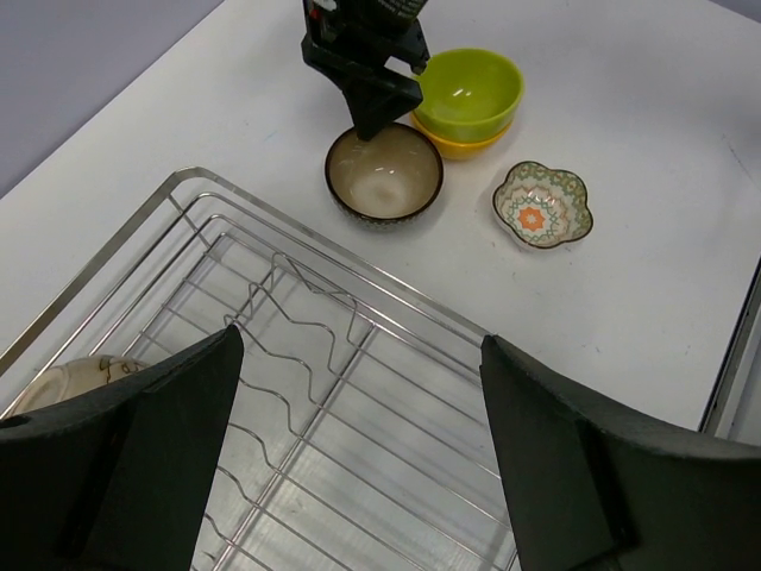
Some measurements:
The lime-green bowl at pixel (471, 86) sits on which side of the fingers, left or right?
right
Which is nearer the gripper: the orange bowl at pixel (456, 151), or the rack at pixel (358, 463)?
rack
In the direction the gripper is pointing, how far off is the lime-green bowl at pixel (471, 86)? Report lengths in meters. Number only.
0.400
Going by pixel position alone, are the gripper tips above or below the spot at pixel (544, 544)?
above
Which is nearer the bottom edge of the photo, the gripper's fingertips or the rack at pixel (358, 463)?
the rack at pixel (358, 463)
